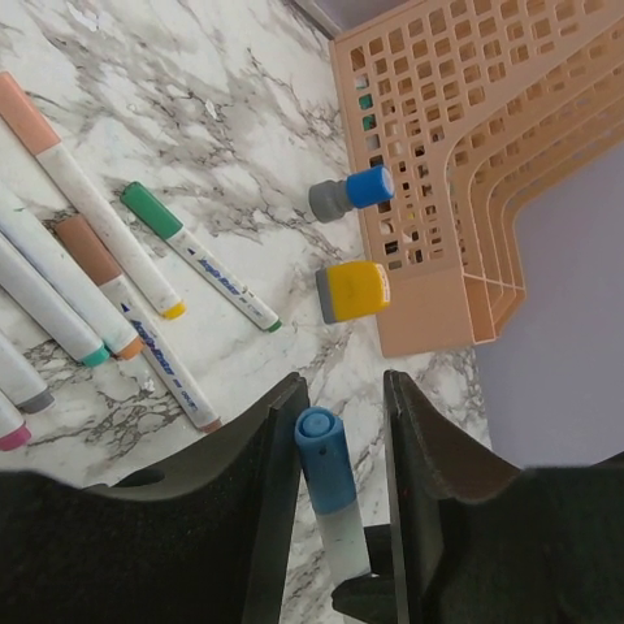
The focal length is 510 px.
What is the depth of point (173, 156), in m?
0.285
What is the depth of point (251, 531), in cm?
7.5
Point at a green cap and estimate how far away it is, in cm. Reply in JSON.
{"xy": [137, 198], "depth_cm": 24.8}
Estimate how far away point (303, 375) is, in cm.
36.0
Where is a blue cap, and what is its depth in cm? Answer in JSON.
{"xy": [319, 429], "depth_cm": 12.6}
